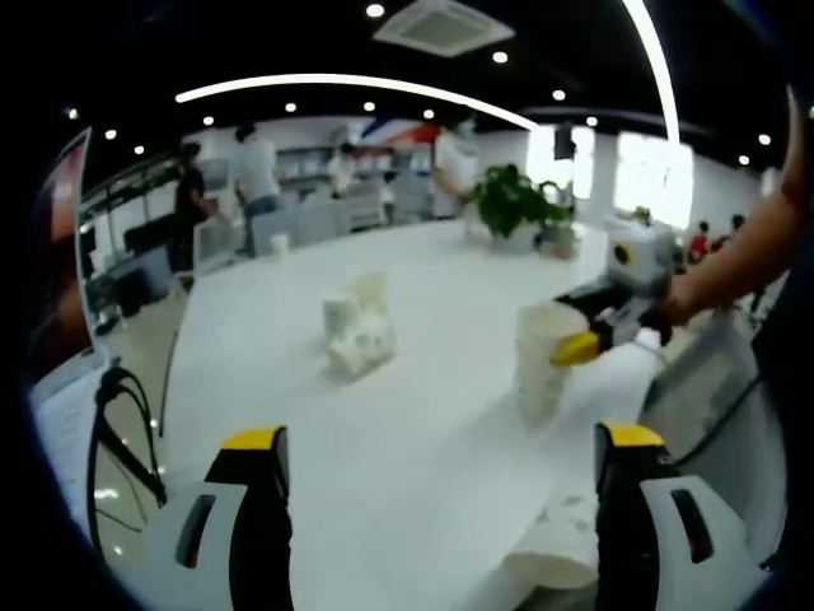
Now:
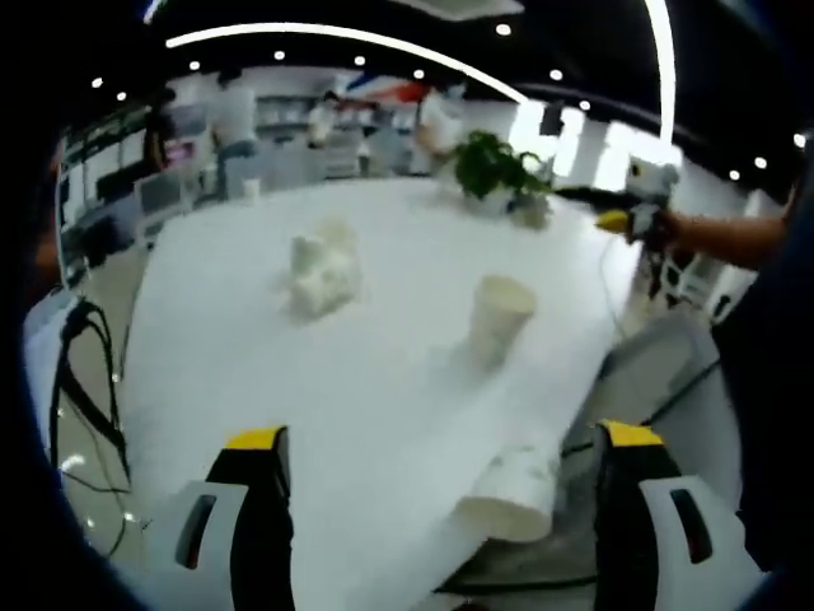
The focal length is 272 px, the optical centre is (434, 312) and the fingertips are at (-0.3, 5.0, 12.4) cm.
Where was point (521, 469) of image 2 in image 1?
[567, 521]
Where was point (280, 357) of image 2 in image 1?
[320, 421]
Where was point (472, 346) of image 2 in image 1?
[515, 397]
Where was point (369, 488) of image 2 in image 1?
[414, 548]
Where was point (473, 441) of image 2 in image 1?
[519, 496]
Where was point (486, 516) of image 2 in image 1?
[533, 569]
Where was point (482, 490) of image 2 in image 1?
[528, 545]
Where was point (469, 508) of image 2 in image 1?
[517, 563]
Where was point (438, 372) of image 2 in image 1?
[482, 428]
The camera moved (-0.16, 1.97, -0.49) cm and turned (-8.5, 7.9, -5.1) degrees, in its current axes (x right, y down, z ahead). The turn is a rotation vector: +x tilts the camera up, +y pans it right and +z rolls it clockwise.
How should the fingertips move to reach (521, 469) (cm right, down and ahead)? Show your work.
In image 1: (567, 521)
Lens distortion: too large to triangulate
Depth ≈ 16.6 cm
Right of the camera ≈ 6.3 cm
Down from the camera ≈ 11.3 cm
From the fingertips = (right, down, depth) - fingertips = (6.3, 11.3, 16.6) - (-0.3, 5.0, 12.4) = (6.6, 6.3, 4.2) cm
Would closing now pinch that exact spot? no
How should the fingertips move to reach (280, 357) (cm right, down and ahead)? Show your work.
In image 1: (320, 421)
Lens distortion: too large to triangulate
Depth ≈ 28.1 cm
Right of the camera ≈ -18.3 cm
Down from the camera ≈ 5.2 cm
From the fingertips = (right, down, depth) - fingertips = (-18.3, 5.2, 28.1) - (-0.3, 5.0, 12.4) = (-18.0, 0.2, 15.7) cm
Would closing now pinch that exact spot? no
